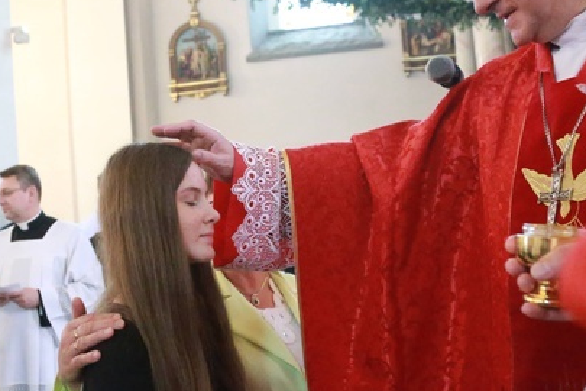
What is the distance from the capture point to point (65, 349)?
1.43m

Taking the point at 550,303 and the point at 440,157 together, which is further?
the point at 440,157

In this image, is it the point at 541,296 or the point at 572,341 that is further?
the point at 572,341

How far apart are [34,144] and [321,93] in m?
4.05

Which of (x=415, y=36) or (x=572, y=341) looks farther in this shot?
(x=415, y=36)

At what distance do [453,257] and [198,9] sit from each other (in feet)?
29.7

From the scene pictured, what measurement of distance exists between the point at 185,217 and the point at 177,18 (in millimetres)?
8939

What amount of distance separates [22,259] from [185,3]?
22.1ft

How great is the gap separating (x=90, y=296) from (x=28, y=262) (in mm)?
407

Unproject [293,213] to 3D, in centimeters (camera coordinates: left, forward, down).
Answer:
(0, 165, 4)

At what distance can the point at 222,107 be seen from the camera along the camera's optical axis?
33.2 feet

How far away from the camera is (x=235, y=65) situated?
1008 centimetres

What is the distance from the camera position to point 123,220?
1564mm

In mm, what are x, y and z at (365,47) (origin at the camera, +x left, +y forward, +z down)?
(-928, 9821, -1938)

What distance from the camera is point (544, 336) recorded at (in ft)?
4.53

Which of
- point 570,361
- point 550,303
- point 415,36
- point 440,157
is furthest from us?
point 415,36

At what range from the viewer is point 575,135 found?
1447 millimetres

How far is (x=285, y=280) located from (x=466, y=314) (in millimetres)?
926

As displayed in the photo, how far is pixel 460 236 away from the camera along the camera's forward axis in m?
1.57

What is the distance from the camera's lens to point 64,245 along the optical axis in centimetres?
409

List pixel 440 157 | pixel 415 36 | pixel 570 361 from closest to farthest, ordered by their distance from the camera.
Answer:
pixel 570 361, pixel 440 157, pixel 415 36

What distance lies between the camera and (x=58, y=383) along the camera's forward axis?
154cm

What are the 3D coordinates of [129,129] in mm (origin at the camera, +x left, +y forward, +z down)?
(2142, 9514, -865)
